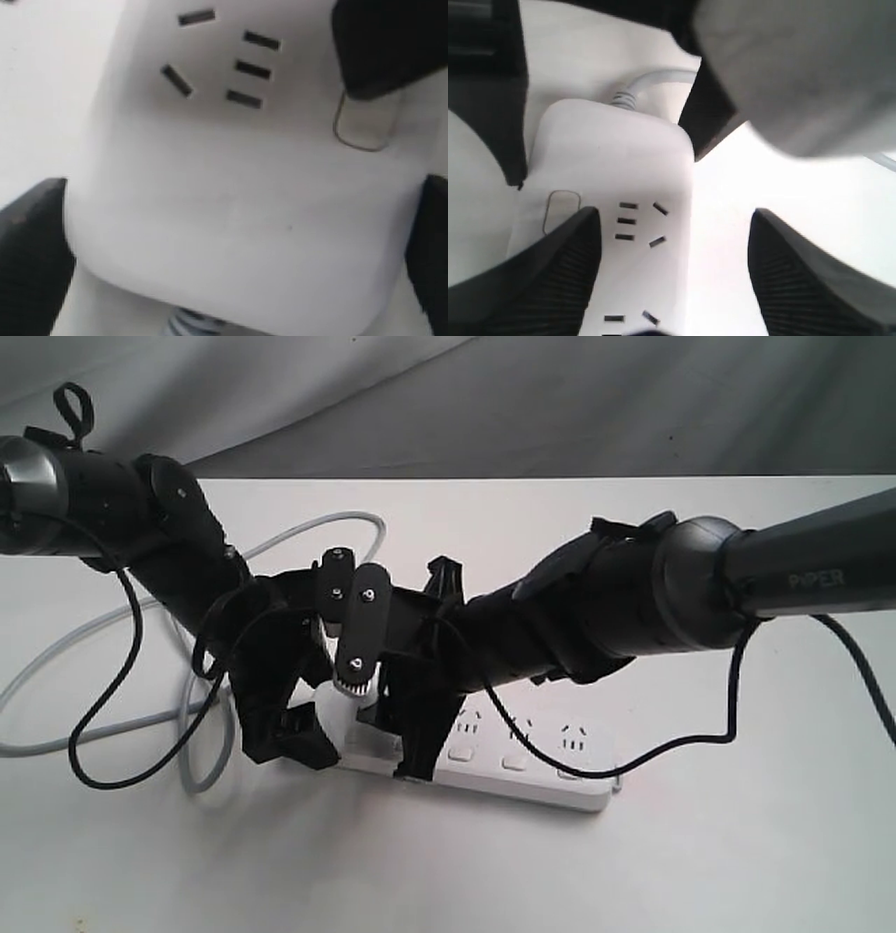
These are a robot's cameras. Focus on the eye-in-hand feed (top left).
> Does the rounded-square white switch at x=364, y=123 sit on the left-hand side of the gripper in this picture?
Nope.
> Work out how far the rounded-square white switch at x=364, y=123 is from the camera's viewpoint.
4.3 in.
